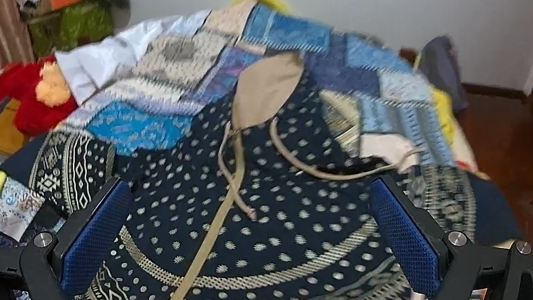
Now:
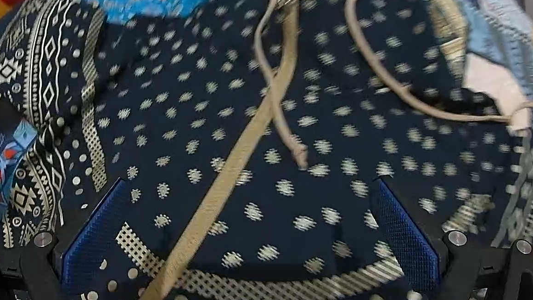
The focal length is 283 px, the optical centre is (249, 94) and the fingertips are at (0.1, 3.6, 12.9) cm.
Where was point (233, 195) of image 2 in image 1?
[217, 239]
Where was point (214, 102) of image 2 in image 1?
[198, 197]
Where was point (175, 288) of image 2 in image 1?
[192, 287]
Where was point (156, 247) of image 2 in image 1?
[177, 272]
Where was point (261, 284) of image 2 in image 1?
[240, 278]
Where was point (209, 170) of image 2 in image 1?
[202, 230]
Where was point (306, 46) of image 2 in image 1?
[249, 157]
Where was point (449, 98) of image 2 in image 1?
[344, 166]
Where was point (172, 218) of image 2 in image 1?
[185, 257]
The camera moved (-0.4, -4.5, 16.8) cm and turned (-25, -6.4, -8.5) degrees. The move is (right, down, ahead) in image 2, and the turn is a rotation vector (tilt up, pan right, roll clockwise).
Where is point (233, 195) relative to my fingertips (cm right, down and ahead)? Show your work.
Match in image 1: (217, 239)
Lens distortion: too large to triangulate
Depth: about 18.3 cm
Right of the camera: about -1.1 cm
Down from the camera: about 6.8 cm
From the fingertips = (right, down, depth) - fingertips = (-1.1, 6.8, 18.3) - (0.1, 3.6, 12.9) = (-1.2, 3.2, 5.4) cm
If I closed now, would that point be between the fingertips? no
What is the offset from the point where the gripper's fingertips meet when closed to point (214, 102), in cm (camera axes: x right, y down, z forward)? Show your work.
Match in image 1: (198, 197)
Lens distortion: too large to triangulate
Depth: about 25.2 cm
Right of the camera = (x - centre x) * depth / focal length = (214 - 249) * 25.2 / 283 = -3.1 cm
Down from the camera = (y - centre y) * depth / focal length = (102 - 94) * 25.2 / 283 = 0.7 cm
From the fingertips = (right, down, depth) - fingertips = (-3.1, 0.7, 25.2) - (0.1, 3.6, 12.9) = (-3.2, -2.9, 12.3) cm
If I closed now, would that point be between the fingertips? no
